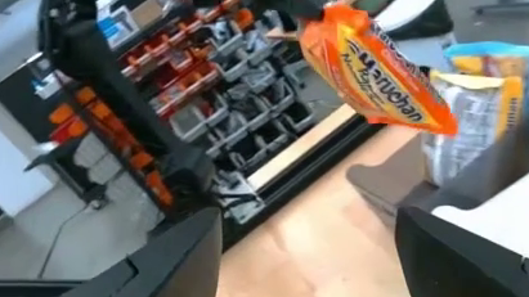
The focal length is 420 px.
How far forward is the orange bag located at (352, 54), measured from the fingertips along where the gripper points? 239 mm
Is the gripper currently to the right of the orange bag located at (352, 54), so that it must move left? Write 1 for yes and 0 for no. 0
